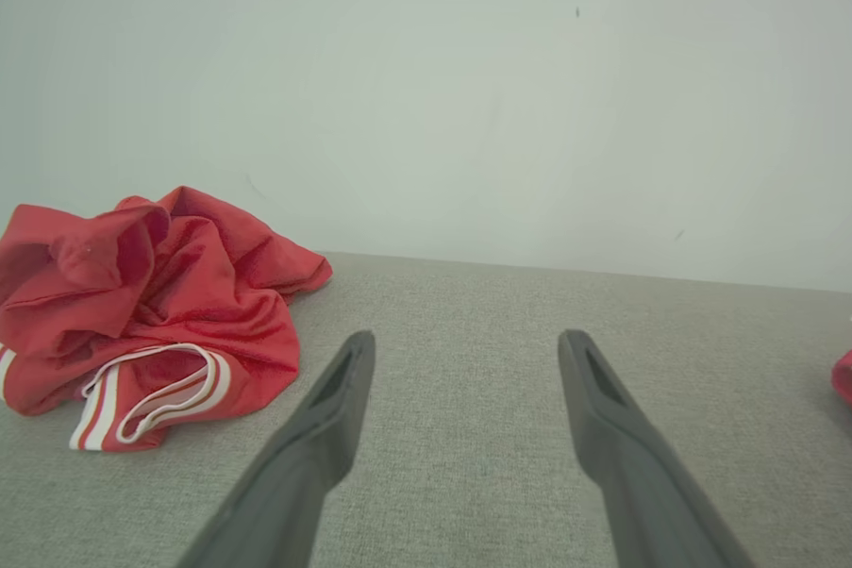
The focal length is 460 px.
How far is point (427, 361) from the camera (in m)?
0.30
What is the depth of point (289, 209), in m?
0.61
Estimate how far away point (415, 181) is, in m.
0.59
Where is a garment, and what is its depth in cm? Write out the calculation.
Pixel: (135, 296)
Edge pixels: (143, 200), (169, 425)
Span in the image = sqrt((169 - 143)^2 + (425 - 200)^2) = 226 px
Physical span ≈ 11.0 cm
Depth = focal length * physical span / span in the image = 460 * 11.0 / 226 = 22.4 cm
